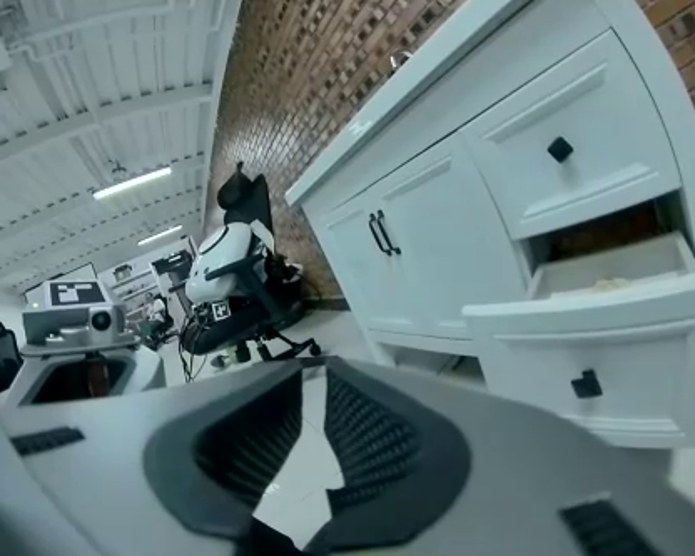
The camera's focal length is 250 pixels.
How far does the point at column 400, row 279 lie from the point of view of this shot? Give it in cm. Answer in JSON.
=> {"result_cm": 69.6}
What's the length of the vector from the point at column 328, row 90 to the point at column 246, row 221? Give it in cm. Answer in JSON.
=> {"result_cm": 80.5}
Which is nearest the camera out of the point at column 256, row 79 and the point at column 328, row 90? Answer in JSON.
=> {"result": "point at column 328, row 90"}
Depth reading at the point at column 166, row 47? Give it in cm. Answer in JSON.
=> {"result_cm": 126.1}
